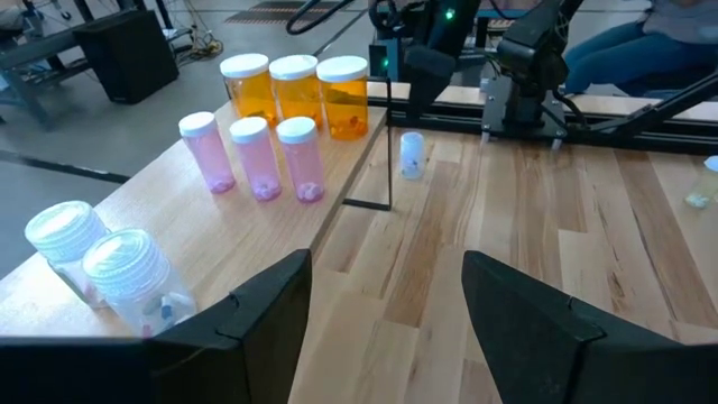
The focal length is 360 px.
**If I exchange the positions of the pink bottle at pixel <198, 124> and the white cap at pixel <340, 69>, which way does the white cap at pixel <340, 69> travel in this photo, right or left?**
left

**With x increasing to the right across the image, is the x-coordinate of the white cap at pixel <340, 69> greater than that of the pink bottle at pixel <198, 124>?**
yes

